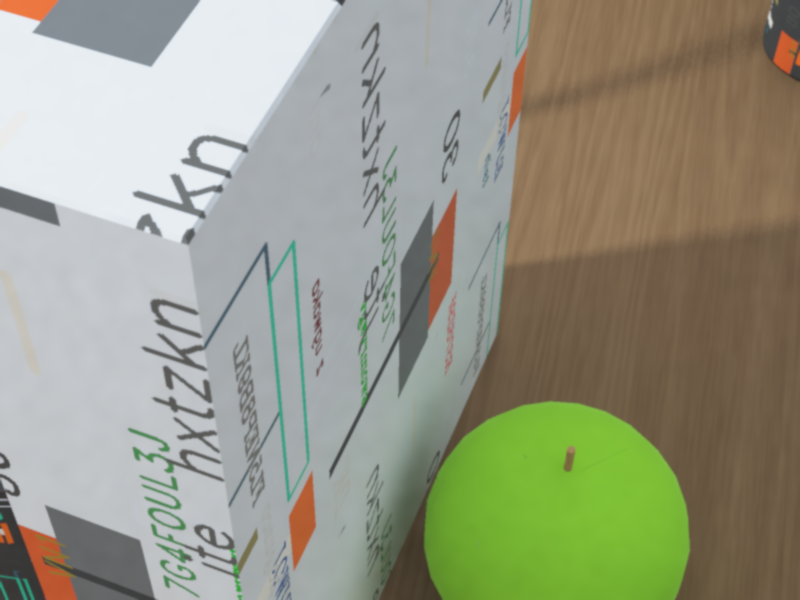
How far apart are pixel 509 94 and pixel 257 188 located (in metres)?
0.201

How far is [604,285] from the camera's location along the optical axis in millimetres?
576

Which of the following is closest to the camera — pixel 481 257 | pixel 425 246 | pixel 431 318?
pixel 425 246

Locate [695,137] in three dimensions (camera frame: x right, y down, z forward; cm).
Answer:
(12.7, -7.0, 62.8)

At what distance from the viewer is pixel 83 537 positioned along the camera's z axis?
334 millimetres

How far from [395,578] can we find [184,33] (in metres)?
0.274

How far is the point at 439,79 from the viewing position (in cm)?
35.6

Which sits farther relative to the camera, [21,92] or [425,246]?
[425,246]

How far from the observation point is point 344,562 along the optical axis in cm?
41.9

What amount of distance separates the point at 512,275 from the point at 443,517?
15.7cm

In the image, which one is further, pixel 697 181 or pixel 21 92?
pixel 697 181

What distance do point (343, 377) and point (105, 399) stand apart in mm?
84

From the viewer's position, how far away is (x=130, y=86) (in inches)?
10.00

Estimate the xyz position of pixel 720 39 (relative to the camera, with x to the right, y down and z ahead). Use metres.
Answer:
(0.146, -0.119, 0.667)

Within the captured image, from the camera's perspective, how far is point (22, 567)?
43.2cm

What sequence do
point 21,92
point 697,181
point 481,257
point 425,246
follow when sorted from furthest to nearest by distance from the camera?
point 697,181 > point 481,257 > point 425,246 > point 21,92

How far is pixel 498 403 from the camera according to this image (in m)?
0.540

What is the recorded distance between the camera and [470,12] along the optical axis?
0.365 meters

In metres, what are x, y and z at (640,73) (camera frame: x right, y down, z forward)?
(0.107, -0.101, 0.652)

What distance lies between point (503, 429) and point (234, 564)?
15.1cm

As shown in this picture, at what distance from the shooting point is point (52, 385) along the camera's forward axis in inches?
11.22

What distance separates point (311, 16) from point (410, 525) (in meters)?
0.272

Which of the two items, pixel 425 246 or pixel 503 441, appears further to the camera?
pixel 503 441
